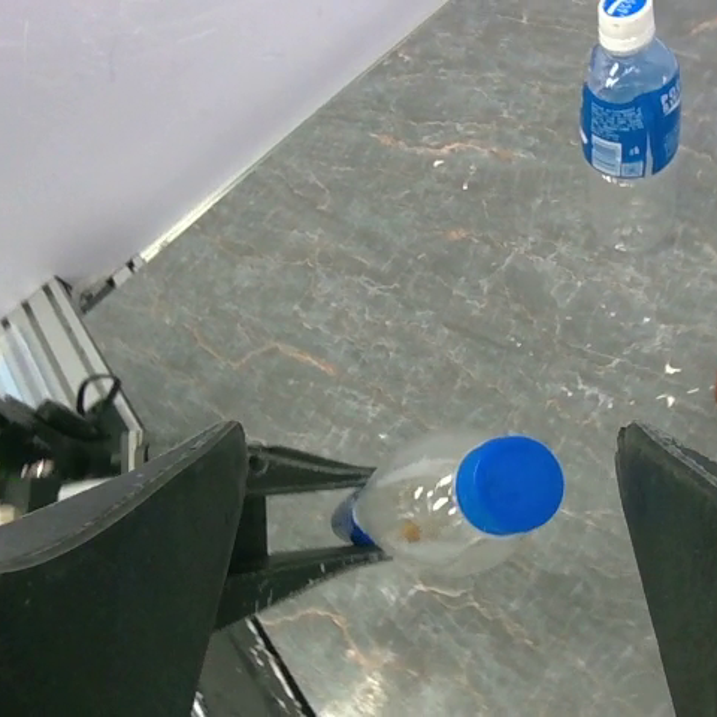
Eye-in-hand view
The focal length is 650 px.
Prompt: Direction check: does moving the blue cap near column 508, row 481 to the bottle near column 632, row 97 mean going left or right in the image?
Response: Right.

Prompt: Do the jaws appear to the left of the blue-and-white cap near column 632, row 36?
Response: Yes.

Prompt: can you tell me if the blue-and-white cap near column 632, row 36 is down or up from the blue cap near column 508, row 481 in the picture?
Response: Up.

Prompt: The blue cap near column 508, row 481 is the target. Does the blue-and-white cap near column 632, row 36 need to go farther from the camera or closer to it to reach it? Answer with one word.
Response: Closer.

Prompt: Imagine the robot picked up the blue cap near column 508, row 481 and placed it at the bottle near column 632, row 97. Would it have moved the object closer to the camera or farther from the camera?
Response: Farther.

Prompt: Starting at the bottle near column 632, row 97 in the picture, would you move down or up to reach the blue cap near column 508, row 481?
Response: Down.

